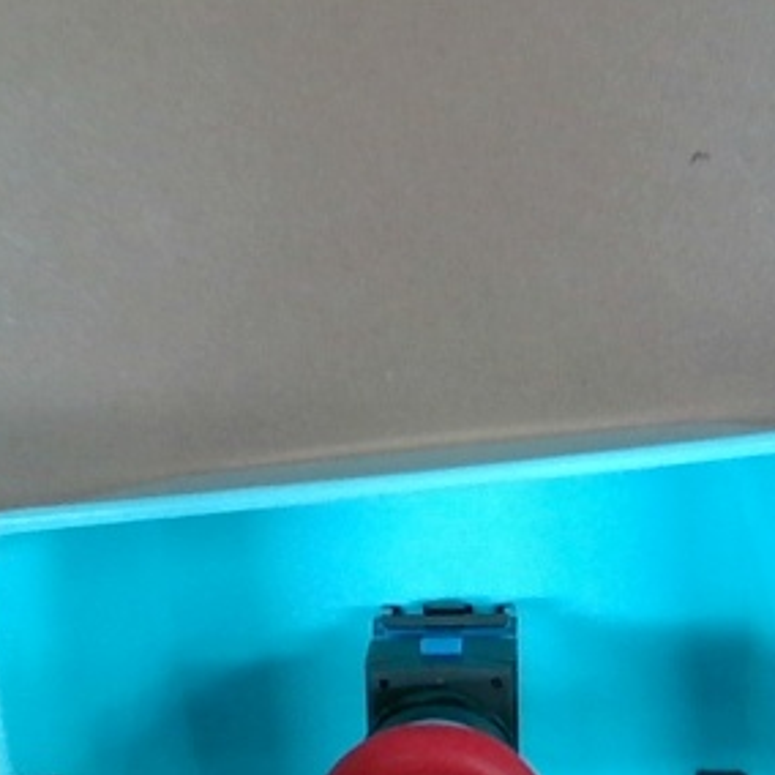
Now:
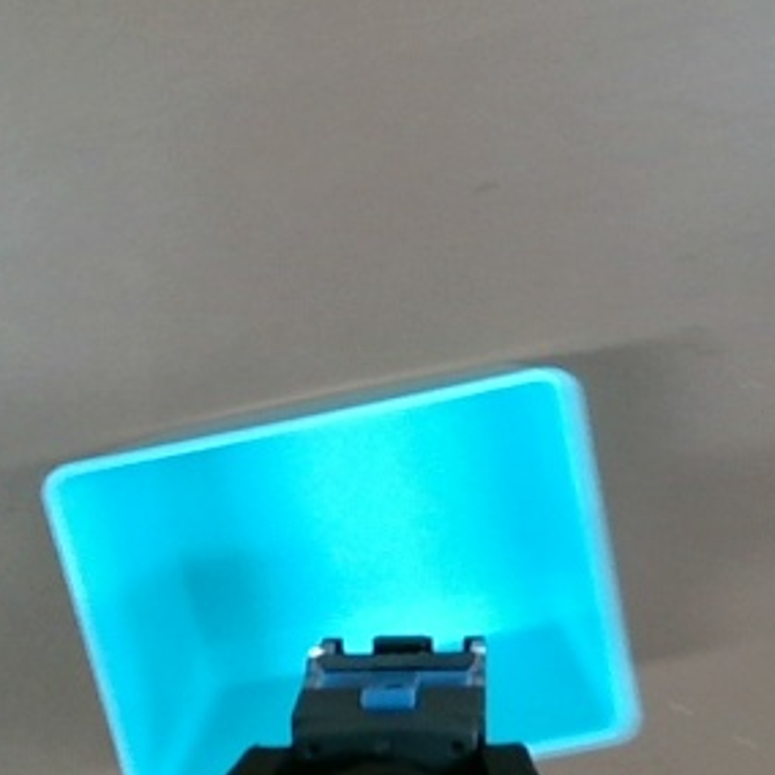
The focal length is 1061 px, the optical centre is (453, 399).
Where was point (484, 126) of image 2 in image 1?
[714, 61]
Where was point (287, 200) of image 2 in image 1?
[406, 145]
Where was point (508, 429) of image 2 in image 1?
[706, 525]
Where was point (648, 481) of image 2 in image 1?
out of view
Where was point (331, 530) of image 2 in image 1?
hidden
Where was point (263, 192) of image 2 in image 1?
[371, 129]
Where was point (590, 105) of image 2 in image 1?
out of view
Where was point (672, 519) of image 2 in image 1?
out of view
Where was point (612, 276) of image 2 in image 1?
out of view
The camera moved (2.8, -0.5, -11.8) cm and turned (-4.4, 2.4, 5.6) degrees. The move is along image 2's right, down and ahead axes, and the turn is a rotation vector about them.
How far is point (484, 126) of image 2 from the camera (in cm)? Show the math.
Match in image 1: (714, 61)
Lens distortion: small
Without the rotation = (714, 61) rotated by (4.4, -2.4, -5.6) degrees = (635, -50)
Disparity in y = -50 - 126 = -176 px
Pixels from centre = -50 - 399 = -449 px
Depth = (focal length * move down - pixels from centre * move ahead) / disparity = (1061 * (-0.5) - (-449) * (-11.8)) / (-176) = (-530.5 - 5298.2) / (-176) = -5828.7 / (-176) = 33.1 cm
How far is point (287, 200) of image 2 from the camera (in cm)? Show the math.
Match in image 1: (406, 145)
Lens distortion: small
Without the rotation = (406, 145) rotated by (4.4, -2.4, -5.6) degrees = (331, 64)
Disparity in y = 64 - 200 = -136 px
Pixels from centre = 64 - 399 = -335 px
Depth = (focal length * move down - pixels from centre * move ahead) / disparity = (1061 * (-0.5) - (-335) * (-11.8)) / (-136) = (-530.5 - 3953) / (-136) = -4483.5 / (-136) = 33.0 cm
